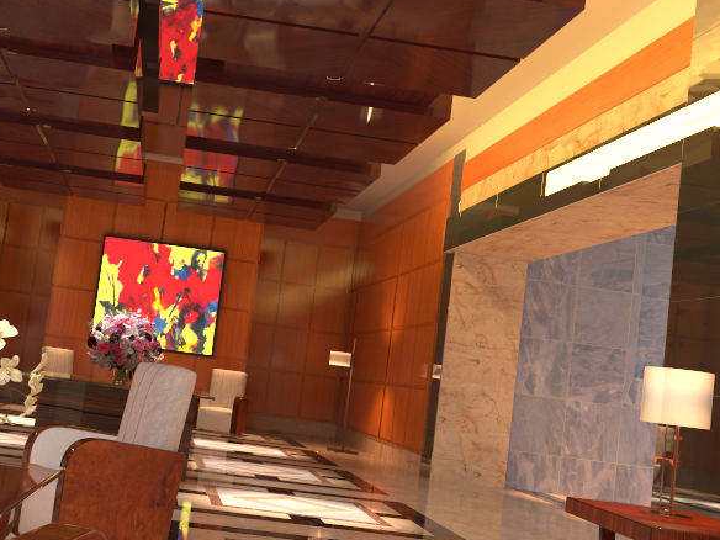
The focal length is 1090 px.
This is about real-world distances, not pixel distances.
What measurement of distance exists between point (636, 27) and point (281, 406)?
12242 mm

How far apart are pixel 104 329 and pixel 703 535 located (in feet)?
18.2

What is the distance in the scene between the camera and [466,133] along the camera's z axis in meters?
13.5

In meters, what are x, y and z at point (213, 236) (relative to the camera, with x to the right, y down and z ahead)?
(-2.36, -0.55, 17.55)

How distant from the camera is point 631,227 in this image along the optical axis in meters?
10.3

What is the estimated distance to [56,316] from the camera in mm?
16987

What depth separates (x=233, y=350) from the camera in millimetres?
17459

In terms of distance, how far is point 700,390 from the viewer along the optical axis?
562 centimetres

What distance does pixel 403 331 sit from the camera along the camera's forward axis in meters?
15.4

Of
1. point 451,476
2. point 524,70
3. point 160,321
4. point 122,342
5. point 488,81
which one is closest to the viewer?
point 488,81

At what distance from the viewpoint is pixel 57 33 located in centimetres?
793

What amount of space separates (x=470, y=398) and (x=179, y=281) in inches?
236

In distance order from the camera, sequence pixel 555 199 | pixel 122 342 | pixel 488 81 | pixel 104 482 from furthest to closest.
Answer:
pixel 555 199 → pixel 122 342 → pixel 488 81 → pixel 104 482

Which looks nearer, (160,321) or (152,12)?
(152,12)

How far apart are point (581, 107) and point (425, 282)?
198 inches

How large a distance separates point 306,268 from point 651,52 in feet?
39.6

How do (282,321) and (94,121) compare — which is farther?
(282,321)

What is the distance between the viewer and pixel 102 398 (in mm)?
8679

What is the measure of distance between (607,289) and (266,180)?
14.5ft

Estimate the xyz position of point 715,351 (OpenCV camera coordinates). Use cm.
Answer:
(211, 49, 676)

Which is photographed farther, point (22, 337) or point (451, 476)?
point (22, 337)

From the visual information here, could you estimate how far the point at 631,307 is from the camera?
45.5ft

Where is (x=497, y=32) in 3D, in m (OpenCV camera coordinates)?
(0.86, -1.49, 6.95)
